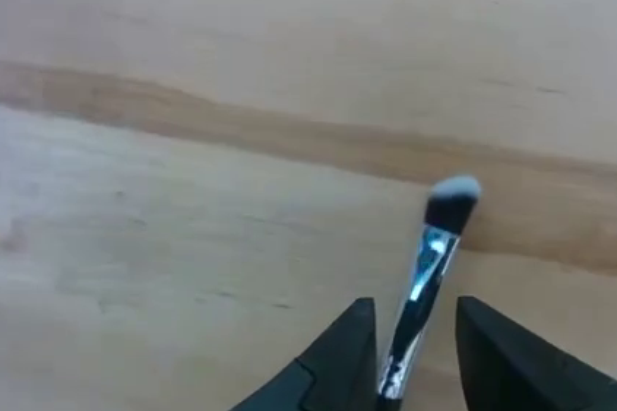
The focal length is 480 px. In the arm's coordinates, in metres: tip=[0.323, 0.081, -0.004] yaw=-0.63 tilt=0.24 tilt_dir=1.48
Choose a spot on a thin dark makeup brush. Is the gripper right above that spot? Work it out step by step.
Thin dark makeup brush: at (429, 266)
Spot straight below the gripper: (425, 312)
Gap right in the picture ≈ 0.000 m
Gap up in the picture ≈ 0.011 m
Picture right, in the arm's axes = (cos(yaw), sin(yaw)) = (cos(-0.63), sin(-0.63)) = (0.808, -0.589)
Picture up, in the arm's axes = (-sin(yaw), cos(yaw)) = (0.589, 0.808)
Move = gap right * picture right + gap up * picture up = 0.000 * (0.808, -0.589) + 0.011 * (0.589, 0.808) = (0.006, 0.009) m
Target = tip + move = (0.323, 0.081) + (0.006, 0.009) = (0.329, 0.090) m
Distance to move = sqrt(0.006^2 + 0.009^2) = 0.011 m
Lined up (within 0.02 m)? 0.011 < 0.02, so yes
